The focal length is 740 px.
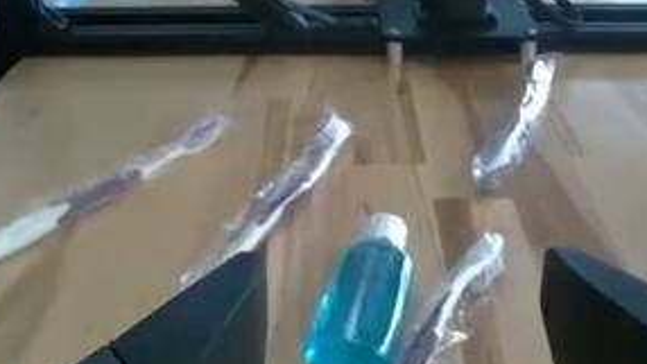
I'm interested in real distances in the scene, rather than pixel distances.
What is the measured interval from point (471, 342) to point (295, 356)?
0.074m

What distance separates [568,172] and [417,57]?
194 mm

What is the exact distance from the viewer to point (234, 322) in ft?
0.270

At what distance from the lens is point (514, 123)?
1.543 feet

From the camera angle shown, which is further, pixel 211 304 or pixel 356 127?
pixel 356 127

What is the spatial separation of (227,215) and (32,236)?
0.322 feet

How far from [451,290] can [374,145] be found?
0.153m

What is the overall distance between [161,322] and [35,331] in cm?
26.8

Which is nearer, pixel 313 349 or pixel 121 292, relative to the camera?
pixel 313 349

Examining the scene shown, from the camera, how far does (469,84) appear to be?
0.534 metres

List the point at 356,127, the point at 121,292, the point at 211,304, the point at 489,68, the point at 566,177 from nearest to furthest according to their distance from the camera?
1. the point at 211,304
2. the point at 121,292
3. the point at 566,177
4. the point at 356,127
5. the point at 489,68

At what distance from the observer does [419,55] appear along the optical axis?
22.90 inches

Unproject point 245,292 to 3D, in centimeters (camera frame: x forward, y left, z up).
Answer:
(8.8, 0.9, -1.3)

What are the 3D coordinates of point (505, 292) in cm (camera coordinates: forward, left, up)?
(33.4, -8.4, -5.0)

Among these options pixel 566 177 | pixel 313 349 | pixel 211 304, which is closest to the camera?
pixel 211 304

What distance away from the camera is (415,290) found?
0.338m

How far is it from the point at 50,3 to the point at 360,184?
34.4cm

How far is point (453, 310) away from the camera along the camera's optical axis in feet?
1.042

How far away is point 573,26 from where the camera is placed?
58.1 centimetres

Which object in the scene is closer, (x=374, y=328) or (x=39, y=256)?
(x=374, y=328)

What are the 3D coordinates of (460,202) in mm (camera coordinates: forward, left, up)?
(399, -75, -11)

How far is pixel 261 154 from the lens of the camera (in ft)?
1.481

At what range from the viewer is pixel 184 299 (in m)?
0.086
